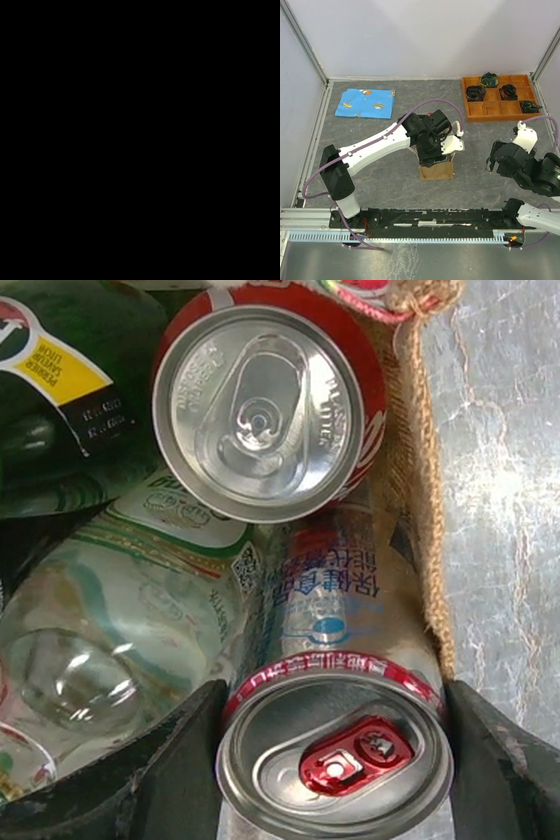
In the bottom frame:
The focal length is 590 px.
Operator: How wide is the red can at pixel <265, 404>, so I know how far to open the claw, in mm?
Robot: The red can at pixel <265, 404>: about 60 mm.
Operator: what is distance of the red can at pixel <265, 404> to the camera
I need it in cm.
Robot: 14.3 cm from the camera.
